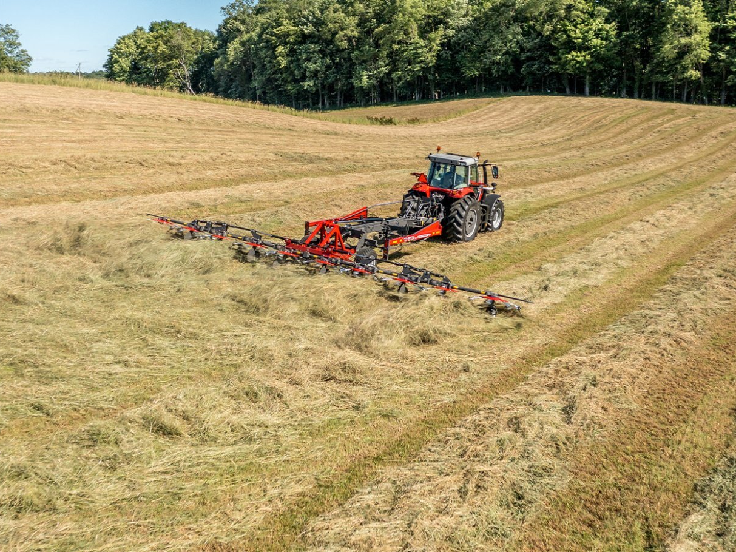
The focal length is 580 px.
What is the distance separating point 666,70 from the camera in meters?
56.2

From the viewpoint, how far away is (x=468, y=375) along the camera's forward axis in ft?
24.1

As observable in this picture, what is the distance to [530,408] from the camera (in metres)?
6.46

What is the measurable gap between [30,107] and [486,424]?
96.9ft

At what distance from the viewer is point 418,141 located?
34458 millimetres

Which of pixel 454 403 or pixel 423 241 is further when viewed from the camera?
pixel 423 241

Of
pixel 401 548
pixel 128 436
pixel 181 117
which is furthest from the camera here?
pixel 181 117

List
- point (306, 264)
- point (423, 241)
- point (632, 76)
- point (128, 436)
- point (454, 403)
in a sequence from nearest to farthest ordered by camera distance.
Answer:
point (128, 436) < point (454, 403) < point (306, 264) < point (423, 241) < point (632, 76)

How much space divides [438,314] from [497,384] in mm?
1956

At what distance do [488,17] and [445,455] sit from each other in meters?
72.1

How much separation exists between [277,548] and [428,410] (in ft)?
8.21

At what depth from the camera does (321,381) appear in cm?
697

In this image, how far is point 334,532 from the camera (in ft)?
15.2

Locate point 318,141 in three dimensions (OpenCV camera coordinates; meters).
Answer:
(-2.62, -7.11, 30.59)

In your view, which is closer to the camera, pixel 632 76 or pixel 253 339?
pixel 253 339

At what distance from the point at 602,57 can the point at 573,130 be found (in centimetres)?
2737

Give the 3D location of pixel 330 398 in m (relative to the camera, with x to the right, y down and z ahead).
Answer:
(-0.42, 1.40, 6.65)

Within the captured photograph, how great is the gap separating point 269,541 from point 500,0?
72398 mm

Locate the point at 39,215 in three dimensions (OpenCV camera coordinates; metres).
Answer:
(-8.75, -1.62, 15.59)

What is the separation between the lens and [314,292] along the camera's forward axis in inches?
376

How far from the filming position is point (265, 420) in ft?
20.1

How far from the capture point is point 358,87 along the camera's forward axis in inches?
3043

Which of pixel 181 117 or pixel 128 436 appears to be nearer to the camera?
pixel 128 436
